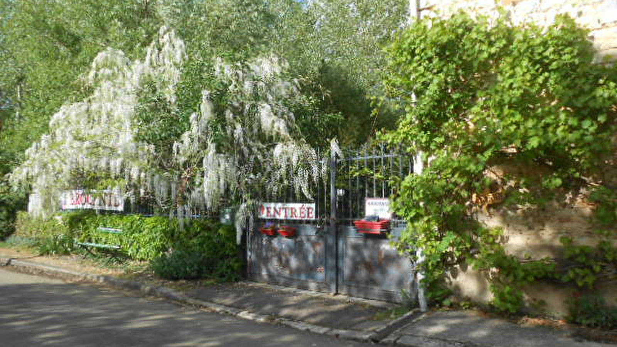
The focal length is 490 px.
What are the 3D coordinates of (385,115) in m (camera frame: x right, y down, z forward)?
(2.56, -1.94, 16.42)

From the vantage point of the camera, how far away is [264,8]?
20.2m

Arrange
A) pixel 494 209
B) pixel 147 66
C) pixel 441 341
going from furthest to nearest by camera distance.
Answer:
pixel 147 66
pixel 494 209
pixel 441 341

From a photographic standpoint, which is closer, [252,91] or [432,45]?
[432,45]

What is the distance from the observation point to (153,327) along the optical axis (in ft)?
22.0

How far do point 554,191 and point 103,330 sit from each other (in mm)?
6231

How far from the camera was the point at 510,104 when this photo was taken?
6.41 m

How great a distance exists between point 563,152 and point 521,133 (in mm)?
574

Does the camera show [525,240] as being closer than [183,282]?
Yes

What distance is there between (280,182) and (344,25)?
567 inches

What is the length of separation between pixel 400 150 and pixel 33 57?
15.7 metres

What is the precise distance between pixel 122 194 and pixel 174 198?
135 cm

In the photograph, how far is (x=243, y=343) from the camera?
19.7ft

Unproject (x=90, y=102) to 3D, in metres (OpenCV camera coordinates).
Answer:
(-5.69, -1.86, 12.81)

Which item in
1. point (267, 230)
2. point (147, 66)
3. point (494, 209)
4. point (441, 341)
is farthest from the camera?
point (147, 66)

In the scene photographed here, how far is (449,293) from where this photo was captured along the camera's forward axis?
7.32 m

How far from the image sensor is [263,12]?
20125mm

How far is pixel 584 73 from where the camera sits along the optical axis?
20.1ft

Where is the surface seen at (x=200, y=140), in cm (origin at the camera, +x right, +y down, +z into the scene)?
(-213, -65, 970)

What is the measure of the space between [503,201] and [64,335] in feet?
20.0

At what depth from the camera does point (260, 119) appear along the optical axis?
10.0 meters

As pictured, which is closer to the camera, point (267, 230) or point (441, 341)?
point (441, 341)

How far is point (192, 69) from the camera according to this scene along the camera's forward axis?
34.5 feet
